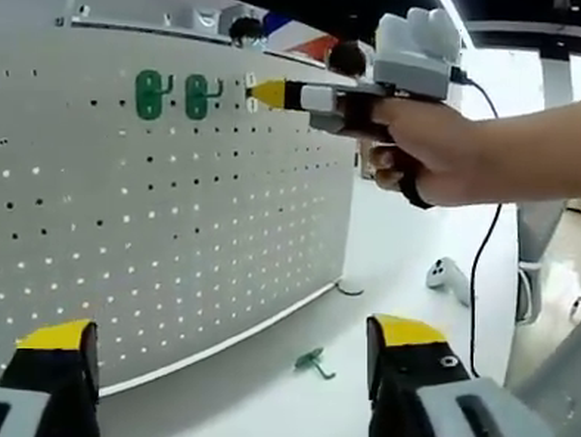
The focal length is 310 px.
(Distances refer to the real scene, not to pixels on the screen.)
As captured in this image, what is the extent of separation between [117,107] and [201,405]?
1.038 feet

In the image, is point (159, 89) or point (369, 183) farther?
point (369, 183)

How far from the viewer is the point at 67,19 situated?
1332 millimetres

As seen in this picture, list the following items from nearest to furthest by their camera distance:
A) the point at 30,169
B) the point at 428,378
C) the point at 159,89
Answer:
the point at 428,378 < the point at 30,169 < the point at 159,89

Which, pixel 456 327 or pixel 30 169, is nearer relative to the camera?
pixel 30 169

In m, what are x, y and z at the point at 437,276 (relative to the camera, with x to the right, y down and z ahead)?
(0.293, 0.120, 0.564)

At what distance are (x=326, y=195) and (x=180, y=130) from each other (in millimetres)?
275

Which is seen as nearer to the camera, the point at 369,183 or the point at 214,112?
the point at 214,112

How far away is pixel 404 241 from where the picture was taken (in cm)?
82.3

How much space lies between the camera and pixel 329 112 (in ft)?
0.801

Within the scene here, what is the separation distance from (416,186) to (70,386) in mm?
264

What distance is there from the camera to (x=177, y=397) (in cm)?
29.6

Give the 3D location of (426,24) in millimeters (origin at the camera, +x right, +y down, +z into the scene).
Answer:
(113, -140, 189)

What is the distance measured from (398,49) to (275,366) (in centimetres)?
37.1

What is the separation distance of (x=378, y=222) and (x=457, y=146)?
0.800 meters

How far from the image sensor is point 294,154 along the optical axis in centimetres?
40.8

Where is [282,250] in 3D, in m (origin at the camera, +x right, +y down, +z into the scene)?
(-0.011, 0.044, 0.436)

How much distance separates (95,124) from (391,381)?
0.848ft

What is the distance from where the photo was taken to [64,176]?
0.199m

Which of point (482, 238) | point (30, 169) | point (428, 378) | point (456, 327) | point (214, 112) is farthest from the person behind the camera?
point (482, 238)

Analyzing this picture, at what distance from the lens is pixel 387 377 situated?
86mm

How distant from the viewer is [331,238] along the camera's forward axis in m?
0.533

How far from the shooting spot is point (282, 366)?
14.61 inches
